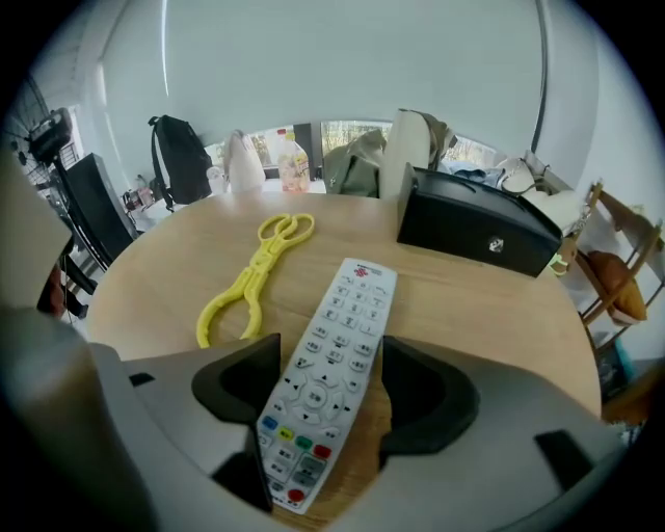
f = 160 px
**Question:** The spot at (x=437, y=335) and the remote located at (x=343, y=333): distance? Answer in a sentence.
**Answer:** It's about 0.083 m.

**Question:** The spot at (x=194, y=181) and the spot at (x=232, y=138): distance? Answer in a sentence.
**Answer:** It's about 0.360 m.

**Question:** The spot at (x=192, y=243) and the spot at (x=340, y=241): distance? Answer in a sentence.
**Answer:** It's about 0.259 m.

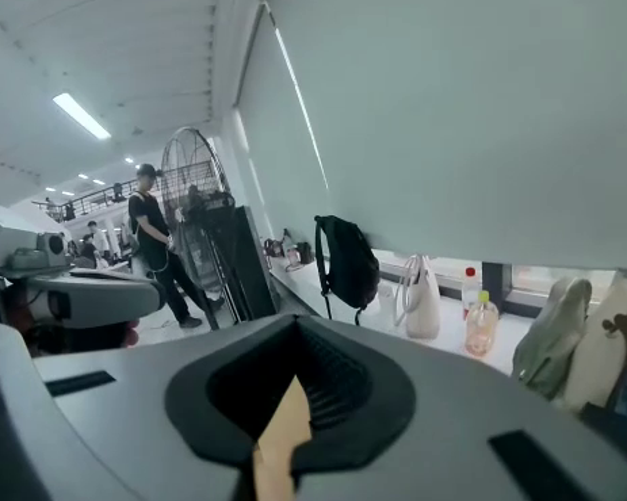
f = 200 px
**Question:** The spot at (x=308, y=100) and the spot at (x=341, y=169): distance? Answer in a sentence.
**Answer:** It's about 0.494 m.

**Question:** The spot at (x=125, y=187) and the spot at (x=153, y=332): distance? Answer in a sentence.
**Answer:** It's about 3.151 m.

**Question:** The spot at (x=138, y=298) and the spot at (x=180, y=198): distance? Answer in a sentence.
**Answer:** It's about 0.886 m.

